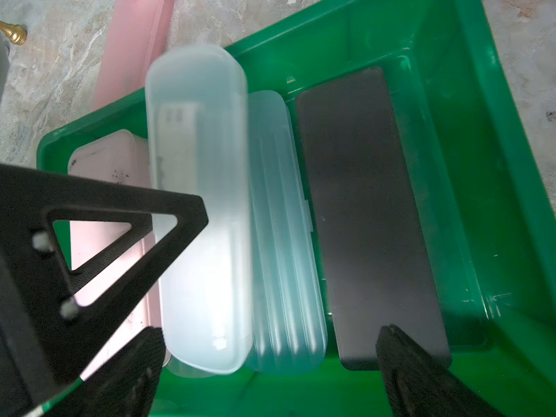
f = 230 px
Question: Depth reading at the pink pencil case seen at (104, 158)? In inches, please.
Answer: 7.9

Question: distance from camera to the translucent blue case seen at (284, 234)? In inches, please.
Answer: 7.4

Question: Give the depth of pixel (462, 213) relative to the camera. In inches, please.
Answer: 6.8

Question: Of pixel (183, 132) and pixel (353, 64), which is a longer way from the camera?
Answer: pixel (353, 64)

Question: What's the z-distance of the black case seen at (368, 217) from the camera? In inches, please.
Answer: 6.5

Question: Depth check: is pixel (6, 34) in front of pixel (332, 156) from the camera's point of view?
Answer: No.

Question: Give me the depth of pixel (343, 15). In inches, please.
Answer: 6.5

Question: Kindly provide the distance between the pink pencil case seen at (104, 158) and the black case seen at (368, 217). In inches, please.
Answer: 8.9

